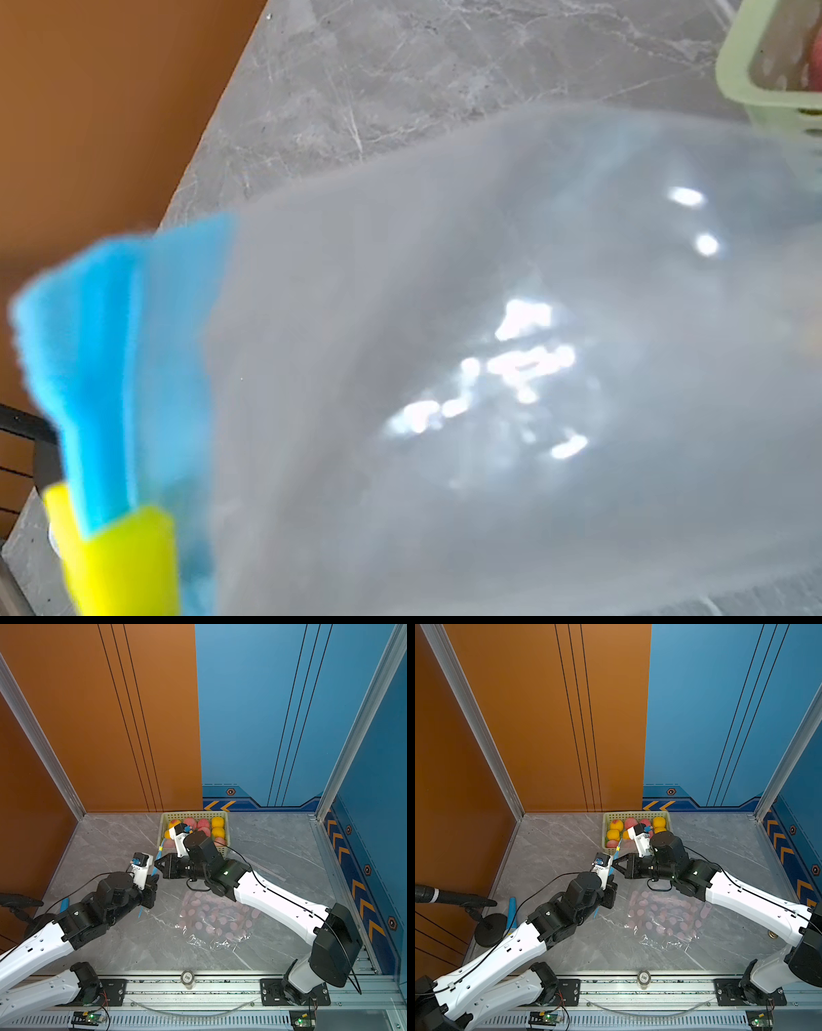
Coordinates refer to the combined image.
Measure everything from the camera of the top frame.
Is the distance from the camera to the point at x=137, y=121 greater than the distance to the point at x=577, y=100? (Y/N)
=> Y
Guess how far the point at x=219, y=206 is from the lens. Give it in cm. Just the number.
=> 55.7
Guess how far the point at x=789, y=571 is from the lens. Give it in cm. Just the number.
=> 31.9
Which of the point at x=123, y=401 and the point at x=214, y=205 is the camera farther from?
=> point at x=214, y=205
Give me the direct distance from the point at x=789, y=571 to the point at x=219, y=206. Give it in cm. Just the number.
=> 41.0
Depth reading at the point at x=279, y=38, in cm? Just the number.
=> 59.5
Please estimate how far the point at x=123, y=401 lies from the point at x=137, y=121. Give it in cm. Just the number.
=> 60.8
